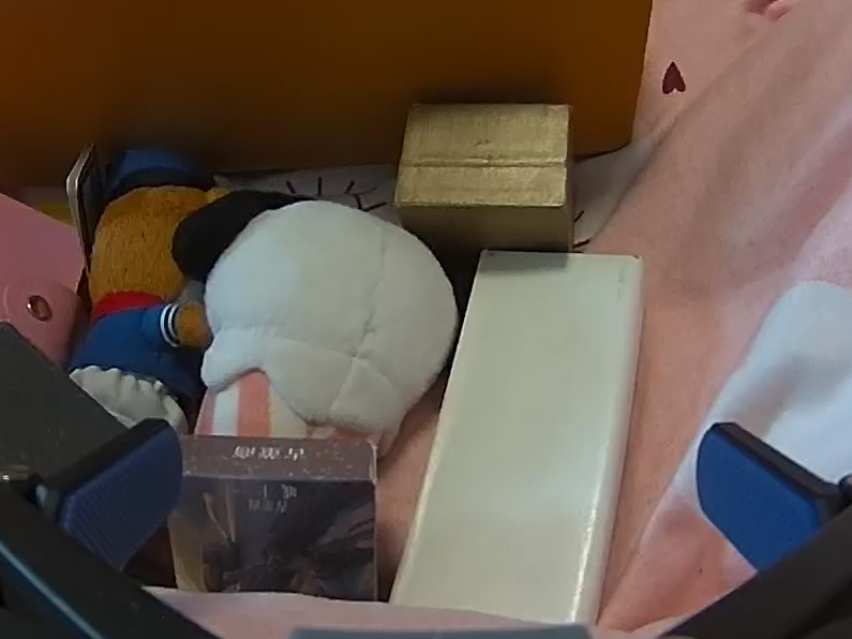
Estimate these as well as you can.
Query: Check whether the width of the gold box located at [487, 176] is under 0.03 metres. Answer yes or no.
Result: No
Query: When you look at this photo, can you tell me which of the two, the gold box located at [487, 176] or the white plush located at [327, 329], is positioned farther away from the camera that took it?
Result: gold box
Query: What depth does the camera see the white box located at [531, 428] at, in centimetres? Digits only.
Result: 24.9
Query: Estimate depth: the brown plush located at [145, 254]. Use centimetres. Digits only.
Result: 27.5
